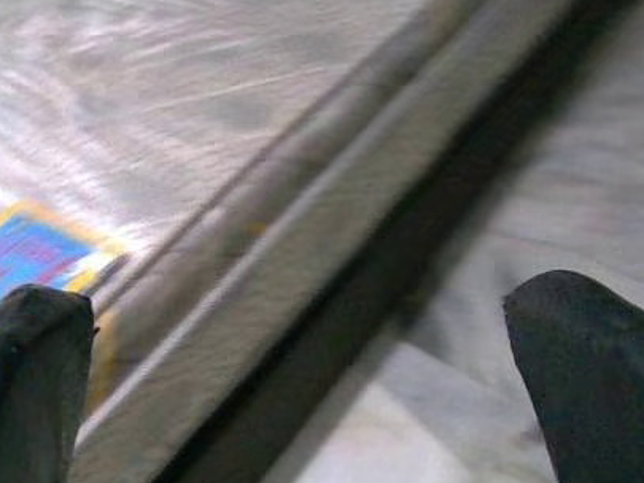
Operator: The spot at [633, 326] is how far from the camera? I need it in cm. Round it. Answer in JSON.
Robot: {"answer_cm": 8}
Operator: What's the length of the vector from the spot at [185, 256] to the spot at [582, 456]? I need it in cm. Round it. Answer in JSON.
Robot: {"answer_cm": 52}
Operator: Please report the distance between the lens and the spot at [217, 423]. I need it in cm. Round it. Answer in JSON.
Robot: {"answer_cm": 69}
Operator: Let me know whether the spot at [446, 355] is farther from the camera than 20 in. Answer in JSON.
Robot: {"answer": true}
